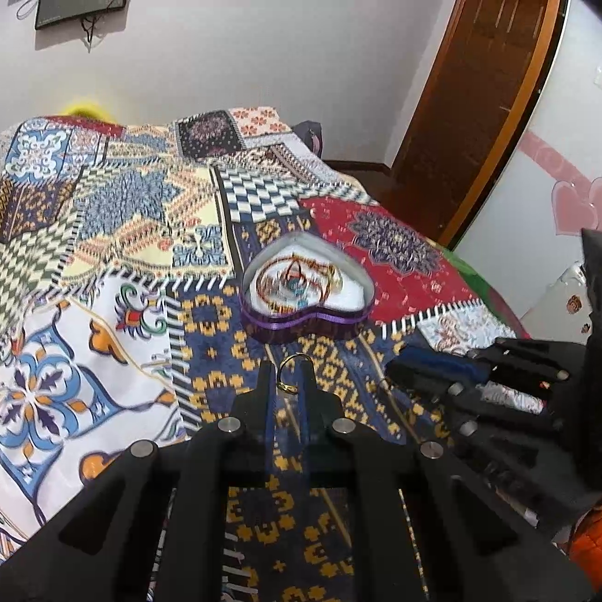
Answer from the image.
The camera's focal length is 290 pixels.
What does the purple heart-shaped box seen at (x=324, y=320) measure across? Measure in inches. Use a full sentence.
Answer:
The purple heart-shaped box seen at (x=324, y=320) has a width of 3.9 inches.
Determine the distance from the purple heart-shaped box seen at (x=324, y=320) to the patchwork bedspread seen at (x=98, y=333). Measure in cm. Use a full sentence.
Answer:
The distance from the purple heart-shaped box seen at (x=324, y=320) to the patchwork bedspread seen at (x=98, y=333) is 15.3 centimetres.
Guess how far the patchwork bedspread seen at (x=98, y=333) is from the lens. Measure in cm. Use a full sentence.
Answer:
Seen from the camera, the patchwork bedspread seen at (x=98, y=333) lies at a depth of 15.2 centimetres.
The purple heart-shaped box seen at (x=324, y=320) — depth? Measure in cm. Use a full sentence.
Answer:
Looking through the camera, the purple heart-shaped box seen at (x=324, y=320) is about 19.6 centimetres away.
